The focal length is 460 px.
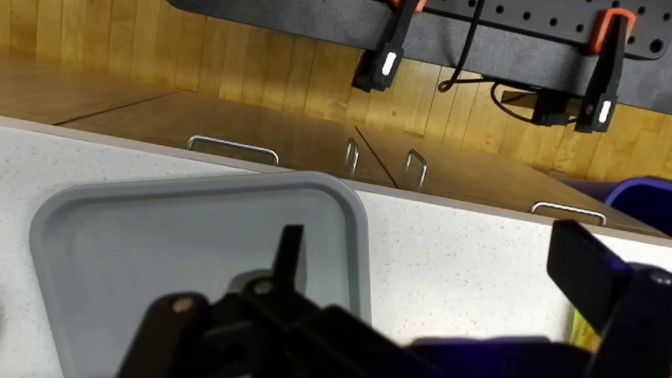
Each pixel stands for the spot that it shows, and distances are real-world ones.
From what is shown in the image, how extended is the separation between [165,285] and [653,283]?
41.4 cm

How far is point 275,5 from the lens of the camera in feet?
1.243

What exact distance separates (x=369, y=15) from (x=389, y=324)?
11.74 inches

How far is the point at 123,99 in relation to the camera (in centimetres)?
73.8

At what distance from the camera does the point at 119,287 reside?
437mm

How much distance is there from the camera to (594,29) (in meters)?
0.392

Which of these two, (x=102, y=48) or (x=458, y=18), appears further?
(x=102, y=48)

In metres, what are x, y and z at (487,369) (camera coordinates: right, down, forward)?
(0.029, 0.035, 0.088)

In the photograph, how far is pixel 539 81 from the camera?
0.408m

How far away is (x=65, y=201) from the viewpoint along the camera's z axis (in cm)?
39.4

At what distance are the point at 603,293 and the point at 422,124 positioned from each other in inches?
46.44

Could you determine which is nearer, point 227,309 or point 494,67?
point 227,309

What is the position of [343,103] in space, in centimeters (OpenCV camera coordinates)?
(2.1, -23.2, 124.4)

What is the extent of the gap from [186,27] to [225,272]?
913 millimetres

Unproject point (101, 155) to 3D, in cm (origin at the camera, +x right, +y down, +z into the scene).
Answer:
(-20.5, -2.9, 40.2)

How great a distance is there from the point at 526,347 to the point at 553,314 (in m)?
0.439

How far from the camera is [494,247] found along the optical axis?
0.453m

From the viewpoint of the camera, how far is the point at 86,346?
45.1 cm

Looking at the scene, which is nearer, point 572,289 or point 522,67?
point 572,289

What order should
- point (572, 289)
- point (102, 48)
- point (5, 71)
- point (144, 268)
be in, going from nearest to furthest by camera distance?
point (572, 289)
point (144, 268)
point (5, 71)
point (102, 48)

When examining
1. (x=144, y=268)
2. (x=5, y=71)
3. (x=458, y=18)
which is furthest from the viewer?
(x=5, y=71)

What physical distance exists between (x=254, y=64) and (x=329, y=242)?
0.872 meters

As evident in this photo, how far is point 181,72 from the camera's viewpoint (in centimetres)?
118.7
